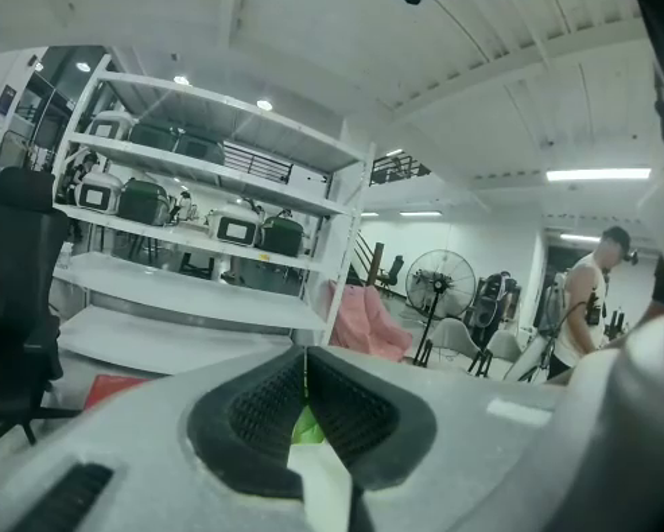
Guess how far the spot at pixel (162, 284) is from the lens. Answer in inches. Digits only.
43.7

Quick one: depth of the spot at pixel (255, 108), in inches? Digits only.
37.6

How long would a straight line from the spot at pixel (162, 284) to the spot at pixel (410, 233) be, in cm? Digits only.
578.7

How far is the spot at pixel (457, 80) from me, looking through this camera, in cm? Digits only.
130.0

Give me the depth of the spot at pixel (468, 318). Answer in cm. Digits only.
405.5

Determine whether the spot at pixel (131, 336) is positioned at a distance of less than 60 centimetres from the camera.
nope

